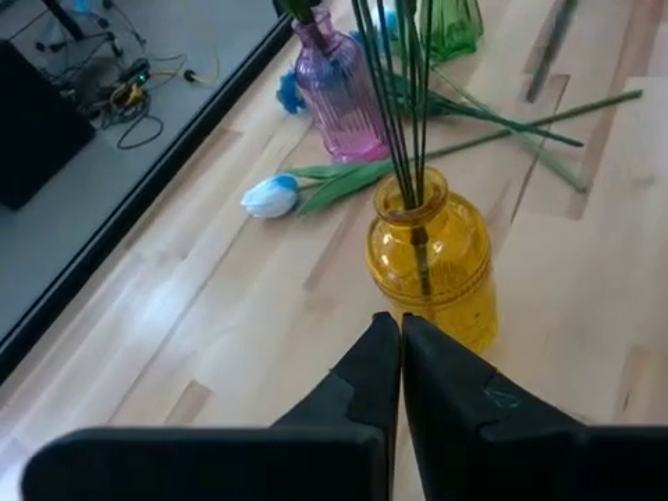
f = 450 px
Q: Of the spot at [514, 258] and the spot at [135, 50], which one is farther from the camera?
A: the spot at [135, 50]
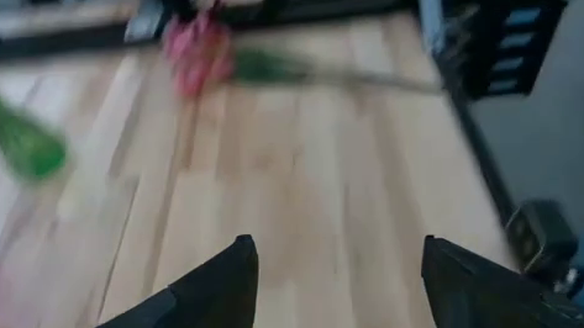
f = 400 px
Q: Of the spot at [29, 12] and the spot at [246, 179], which one is farther from the camera?
A: the spot at [29, 12]
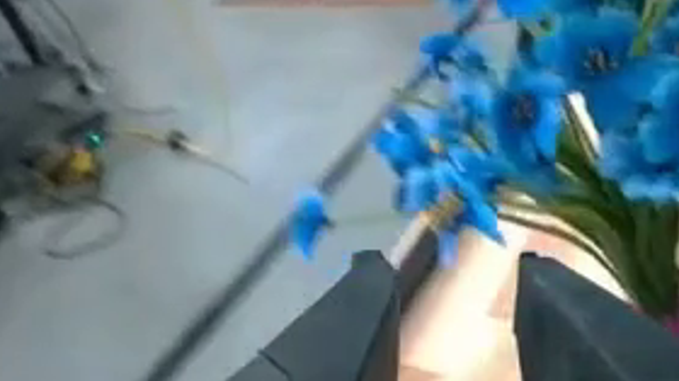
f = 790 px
Q: Of the spot at [32, 287] and the spot at [411, 370], which one is farther from the camera?
A: the spot at [32, 287]
